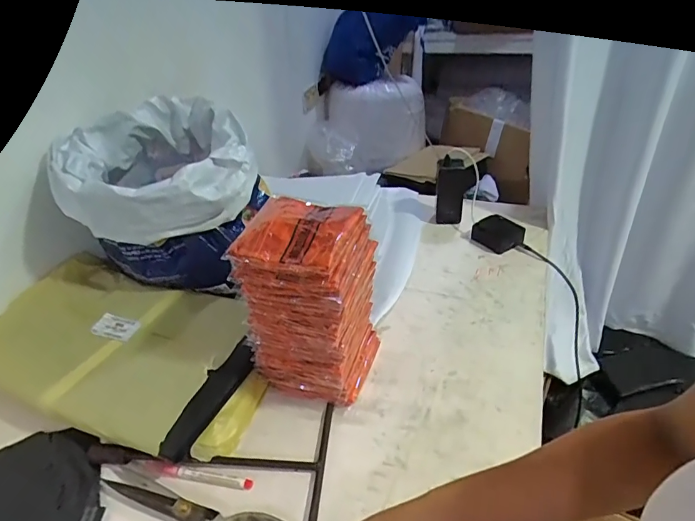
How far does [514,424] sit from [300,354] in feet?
0.94

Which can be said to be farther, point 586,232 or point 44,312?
point 586,232

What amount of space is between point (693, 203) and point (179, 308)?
39.58 inches

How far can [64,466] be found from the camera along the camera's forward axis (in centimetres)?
56.2

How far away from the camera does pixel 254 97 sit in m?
1.42

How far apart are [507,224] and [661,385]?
1.691ft

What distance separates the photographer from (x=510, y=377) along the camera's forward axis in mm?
628

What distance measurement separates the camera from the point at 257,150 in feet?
5.07

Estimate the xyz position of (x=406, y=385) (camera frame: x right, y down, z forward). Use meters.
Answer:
(0.084, 0.178, 0.633)

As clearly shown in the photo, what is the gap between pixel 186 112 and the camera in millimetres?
764

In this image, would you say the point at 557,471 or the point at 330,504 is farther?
the point at 330,504

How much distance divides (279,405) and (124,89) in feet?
3.46

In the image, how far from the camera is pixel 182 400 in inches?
21.95

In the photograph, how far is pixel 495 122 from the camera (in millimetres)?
1473

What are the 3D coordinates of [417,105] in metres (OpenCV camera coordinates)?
(0.224, -0.493, 1.421)

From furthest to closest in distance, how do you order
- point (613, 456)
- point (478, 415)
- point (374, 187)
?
point (374, 187)
point (478, 415)
point (613, 456)

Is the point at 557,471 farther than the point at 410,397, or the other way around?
the point at 410,397

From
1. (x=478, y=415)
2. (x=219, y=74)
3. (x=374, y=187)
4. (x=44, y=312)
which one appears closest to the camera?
(x=478, y=415)

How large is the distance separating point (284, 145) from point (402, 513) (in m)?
1.31

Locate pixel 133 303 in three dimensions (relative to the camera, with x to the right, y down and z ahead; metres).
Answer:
(-0.337, 0.067, 0.703)

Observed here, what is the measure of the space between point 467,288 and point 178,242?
0.48 meters

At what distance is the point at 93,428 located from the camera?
0.55 m

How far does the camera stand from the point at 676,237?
0.96 metres
